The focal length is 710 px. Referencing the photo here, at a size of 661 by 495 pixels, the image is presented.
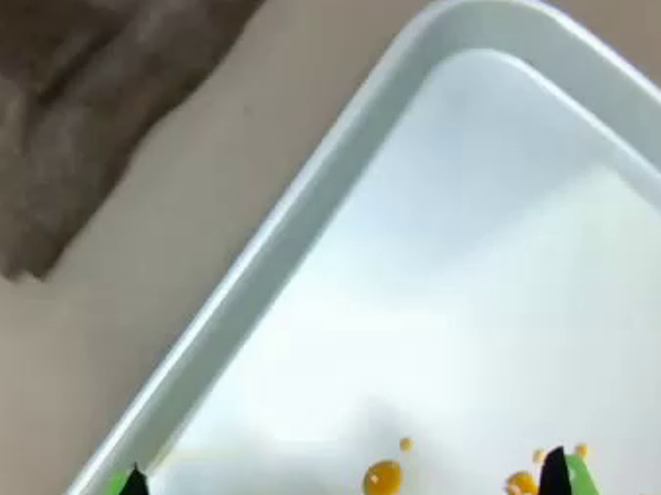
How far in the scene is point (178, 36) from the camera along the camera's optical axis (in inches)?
10.00

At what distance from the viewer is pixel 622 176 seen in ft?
0.920

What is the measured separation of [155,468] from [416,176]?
14.1 centimetres

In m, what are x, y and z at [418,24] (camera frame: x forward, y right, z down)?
(0.250, 0.034, -0.081)

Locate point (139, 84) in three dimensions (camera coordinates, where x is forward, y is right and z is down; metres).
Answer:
(0.246, -0.068, -0.060)

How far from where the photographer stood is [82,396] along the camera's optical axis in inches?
9.07

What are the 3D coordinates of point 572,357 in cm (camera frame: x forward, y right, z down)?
(26.1, 9.4, 4.1)

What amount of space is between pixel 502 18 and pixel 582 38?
1.29 inches

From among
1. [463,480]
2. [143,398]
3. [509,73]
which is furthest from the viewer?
[509,73]

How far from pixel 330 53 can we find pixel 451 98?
1.97 inches

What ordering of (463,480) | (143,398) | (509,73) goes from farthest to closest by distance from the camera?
(509,73) → (463,480) → (143,398)

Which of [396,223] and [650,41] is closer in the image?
[396,223]

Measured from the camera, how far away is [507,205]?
269 mm

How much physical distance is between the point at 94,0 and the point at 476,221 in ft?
0.547

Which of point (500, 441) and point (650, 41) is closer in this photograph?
point (500, 441)

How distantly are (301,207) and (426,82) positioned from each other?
7.9cm

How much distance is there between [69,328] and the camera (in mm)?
234

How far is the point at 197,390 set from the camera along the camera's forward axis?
0.764 ft

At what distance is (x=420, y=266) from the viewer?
0.848 feet

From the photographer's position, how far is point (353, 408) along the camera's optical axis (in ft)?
0.803

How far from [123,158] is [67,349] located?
71 millimetres

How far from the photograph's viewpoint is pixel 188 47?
25.4cm

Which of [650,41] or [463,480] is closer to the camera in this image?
[463,480]
